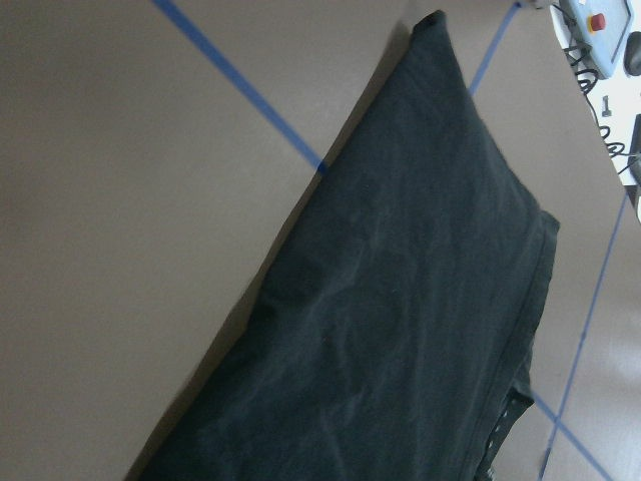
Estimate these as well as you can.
> Nearer to camera: the spot at (123, 149), or the spot at (386, 248)?
the spot at (123, 149)
> Say the depth of the spot at (165, 285).
27.7 cm
> Tell me the distance from the viewpoint to the spot at (427, 212).
42.8 cm
> From the camera, how far is the spot at (298, 300)?
33.5 cm
> Need depth of the spot at (116, 232) from the camera.
26.0 cm
> Is the spot at (206, 15) less than 40 cm away from where the picture was taken? Write 1 for yes and 0 for no.
1
